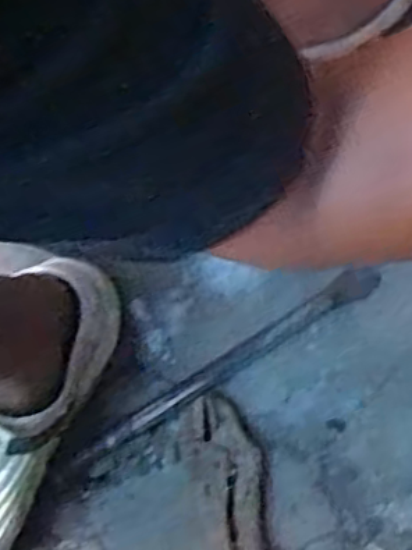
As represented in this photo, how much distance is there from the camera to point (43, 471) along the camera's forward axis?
0.68m

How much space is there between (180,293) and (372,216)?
0.45 meters

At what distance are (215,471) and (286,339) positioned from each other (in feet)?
0.40

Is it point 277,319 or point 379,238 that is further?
point 277,319

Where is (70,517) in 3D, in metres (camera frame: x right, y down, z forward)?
(-0.103, 0.186, 0.693)

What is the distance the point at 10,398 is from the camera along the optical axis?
26.42 inches

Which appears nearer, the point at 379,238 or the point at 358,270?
the point at 379,238

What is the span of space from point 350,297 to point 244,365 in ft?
0.35

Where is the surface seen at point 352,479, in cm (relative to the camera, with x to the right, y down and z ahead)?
(11.7, 16.2, 69.4)

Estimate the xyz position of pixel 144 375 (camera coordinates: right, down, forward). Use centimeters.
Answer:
(-5.0, 8.2, 72.5)

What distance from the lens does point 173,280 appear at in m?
0.75

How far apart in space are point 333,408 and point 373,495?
73mm

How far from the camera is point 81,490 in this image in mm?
699

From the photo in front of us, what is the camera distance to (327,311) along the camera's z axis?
731 mm

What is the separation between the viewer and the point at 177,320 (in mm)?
740

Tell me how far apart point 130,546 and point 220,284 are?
0.721 ft

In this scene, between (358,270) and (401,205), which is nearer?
(401,205)

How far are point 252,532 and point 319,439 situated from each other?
0.291 feet

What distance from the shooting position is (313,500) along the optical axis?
0.69 m

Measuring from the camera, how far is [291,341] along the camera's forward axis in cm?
72.8

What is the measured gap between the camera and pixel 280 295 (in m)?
0.74
